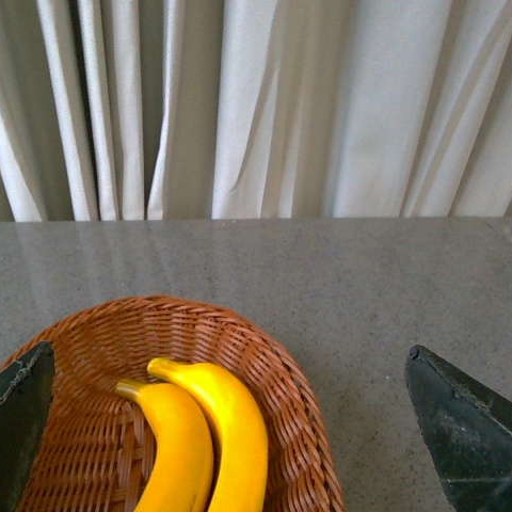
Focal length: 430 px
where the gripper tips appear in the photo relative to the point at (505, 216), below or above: below
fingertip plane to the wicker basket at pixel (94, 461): 12.2 centimetres
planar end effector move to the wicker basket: 8.4 centimetres left / 21.8 centimetres down
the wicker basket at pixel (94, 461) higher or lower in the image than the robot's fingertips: lower
